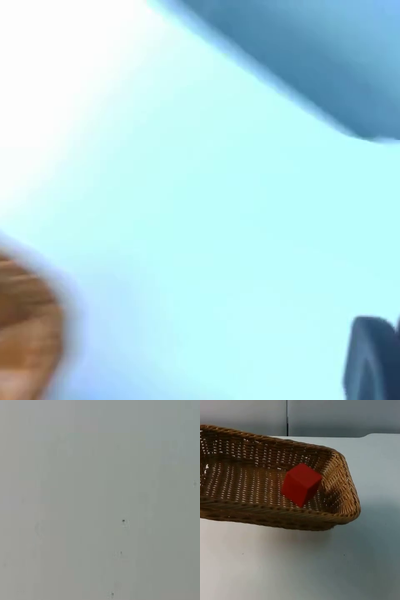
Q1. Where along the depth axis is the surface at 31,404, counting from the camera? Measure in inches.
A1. about 10.8in

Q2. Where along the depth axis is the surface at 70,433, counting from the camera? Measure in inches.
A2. about 11.0in

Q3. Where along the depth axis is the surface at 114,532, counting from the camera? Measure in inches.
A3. about 10.9in

